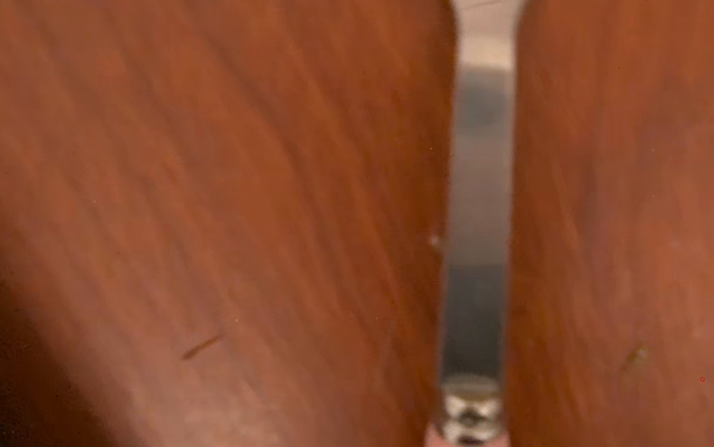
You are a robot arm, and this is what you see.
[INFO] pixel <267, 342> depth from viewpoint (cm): 7.9
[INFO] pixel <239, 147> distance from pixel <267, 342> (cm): 2.2
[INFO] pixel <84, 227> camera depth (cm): 7.8
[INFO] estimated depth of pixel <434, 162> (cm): 7.0
